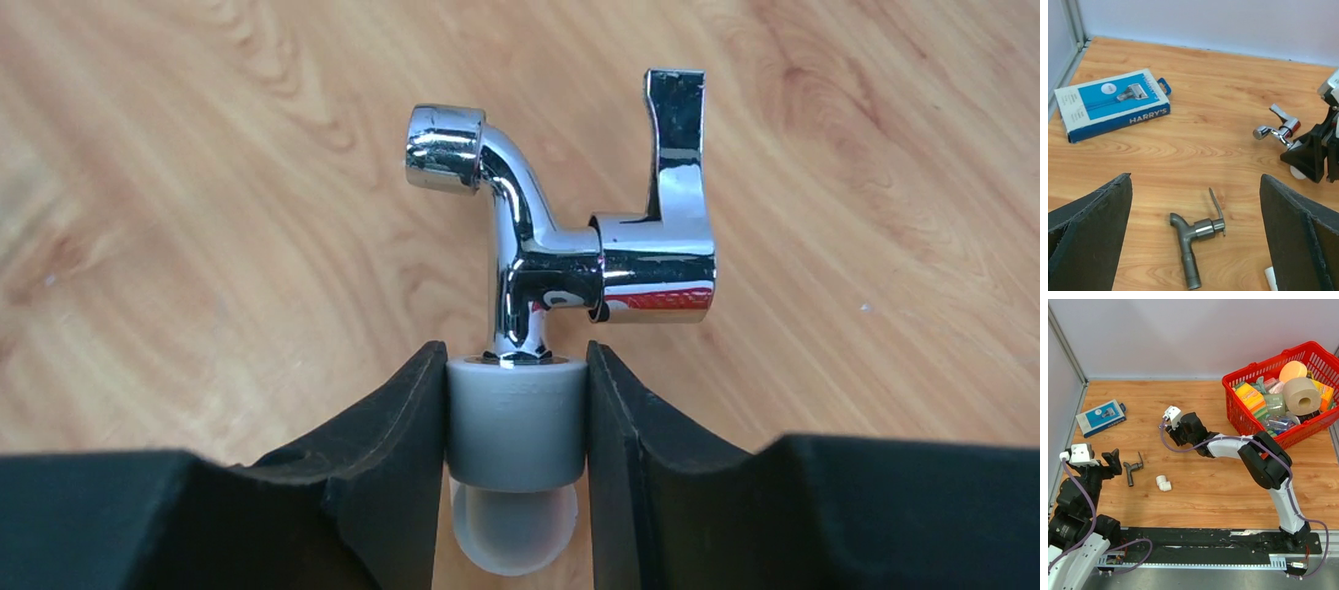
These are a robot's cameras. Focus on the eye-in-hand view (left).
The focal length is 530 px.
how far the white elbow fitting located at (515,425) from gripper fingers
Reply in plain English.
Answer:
The gap is 3.4 centimeters.
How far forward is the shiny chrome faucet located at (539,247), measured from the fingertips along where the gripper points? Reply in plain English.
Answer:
Roughly 0.8 centimeters ahead of the tips.
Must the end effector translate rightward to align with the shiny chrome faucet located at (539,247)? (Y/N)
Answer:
Y
